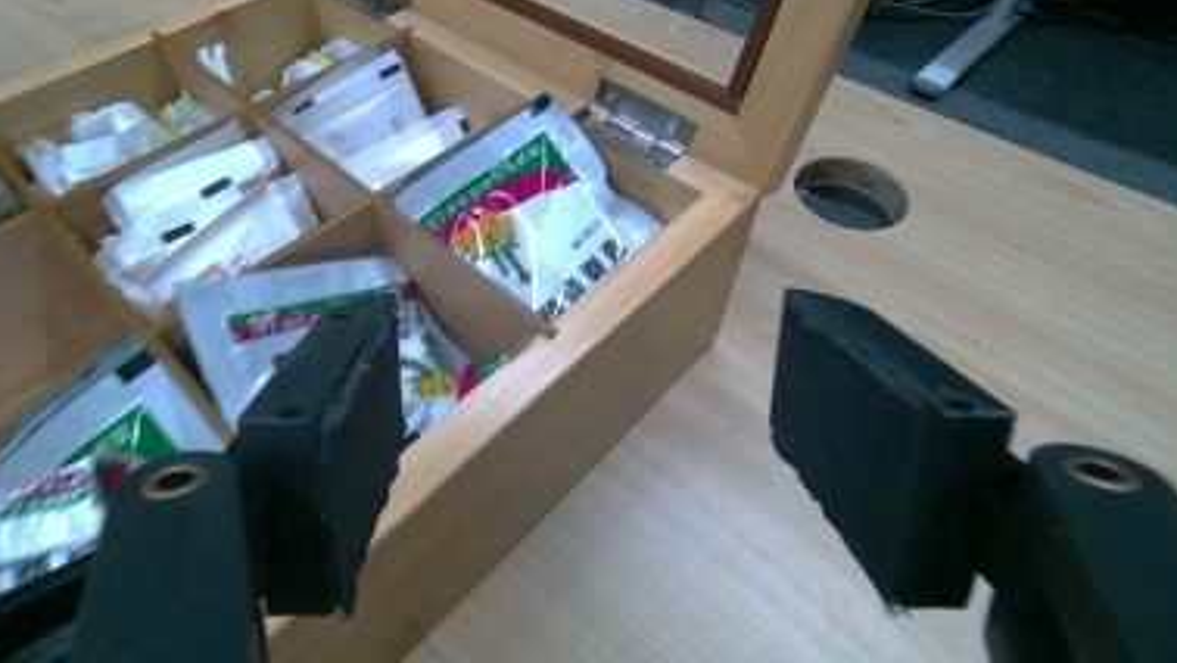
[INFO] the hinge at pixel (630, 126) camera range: 21.8 cm
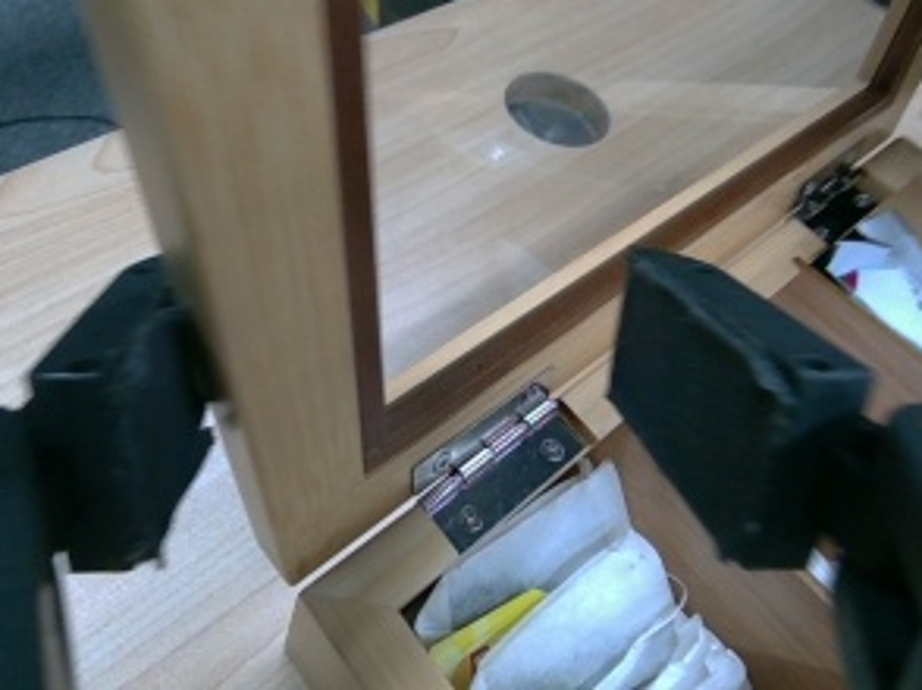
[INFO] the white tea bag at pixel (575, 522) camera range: 15.1 cm
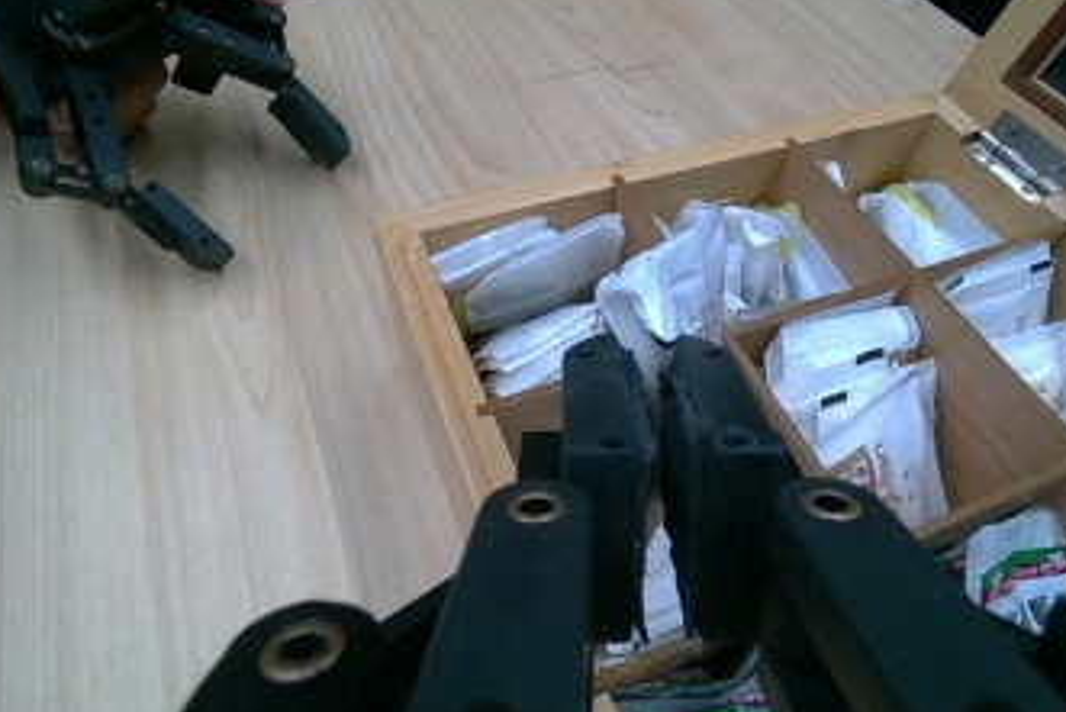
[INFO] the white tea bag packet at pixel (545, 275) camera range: 22.6 cm
